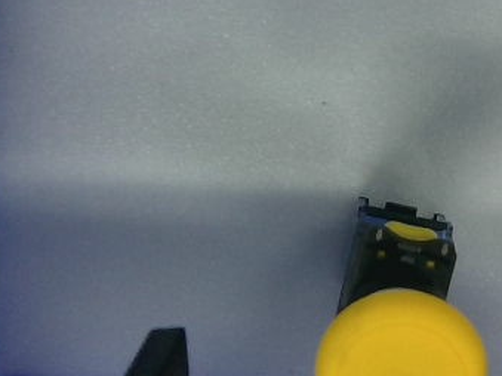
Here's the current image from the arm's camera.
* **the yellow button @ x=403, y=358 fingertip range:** 1.1 cm
